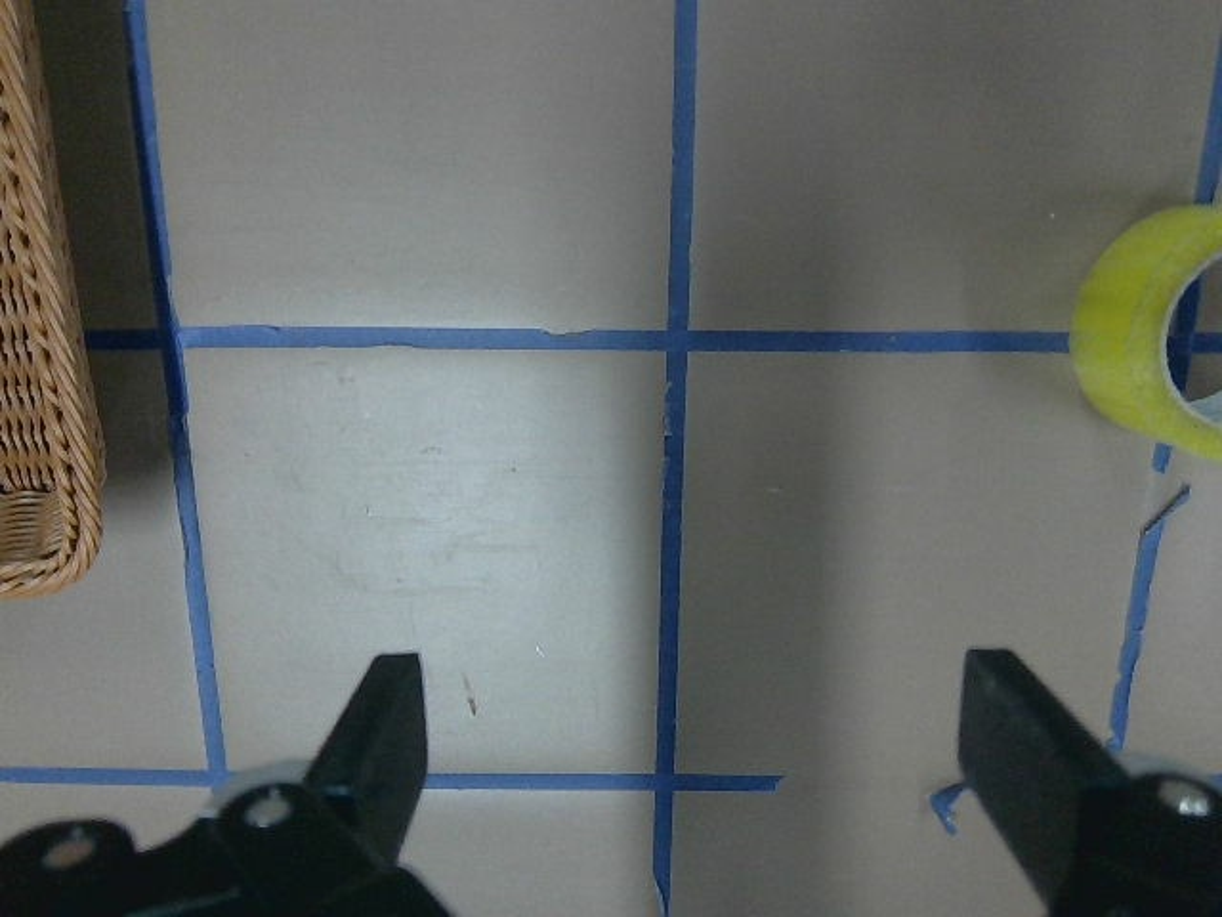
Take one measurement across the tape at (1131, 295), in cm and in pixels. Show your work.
True size ≈ 9.7 cm
Opposite edges: (1145, 218), (1145, 434)
Size in the image = 434 - 218 = 216 px
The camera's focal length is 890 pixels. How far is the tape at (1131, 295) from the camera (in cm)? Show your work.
Depth = focal length · true size / size in the image = 890 · 9.7 / 216 = 40.0 cm
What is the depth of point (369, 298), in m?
0.413
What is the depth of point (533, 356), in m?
0.420
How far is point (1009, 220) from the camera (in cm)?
40.7
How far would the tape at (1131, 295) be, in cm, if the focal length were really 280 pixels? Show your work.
Depth = focal length · true size / size in the image = 280 · 9.7 / 216 = 12.6 cm
